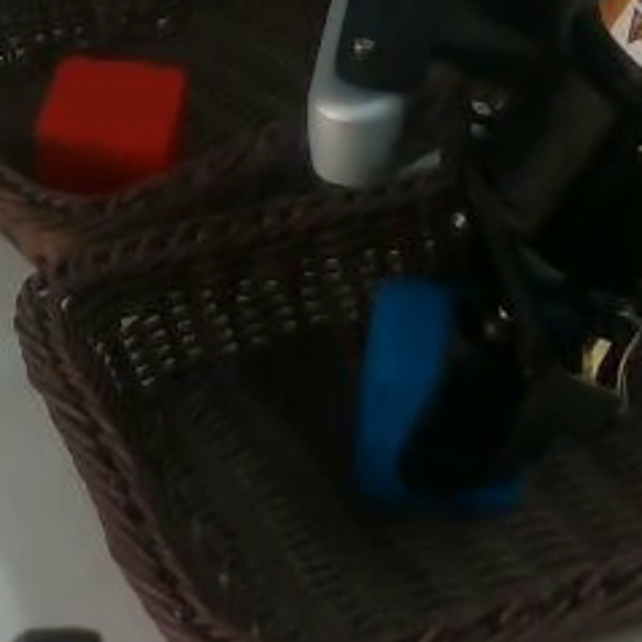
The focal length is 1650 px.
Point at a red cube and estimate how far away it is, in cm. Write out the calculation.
Position in the image: (111, 114)
Endpoints: (39, 122), (182, 132)
Size in pixels = sqrt((182 - 39)**2 + (132 - 122)**2) = 143 px
True size ~ 5.2 cm
Depth = focal length * true size / size in pixels = 1650 * 5.2 / 143 = 60.0 cm
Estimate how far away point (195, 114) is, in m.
0.696
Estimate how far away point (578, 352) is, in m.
0.459
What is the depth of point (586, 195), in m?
0.445
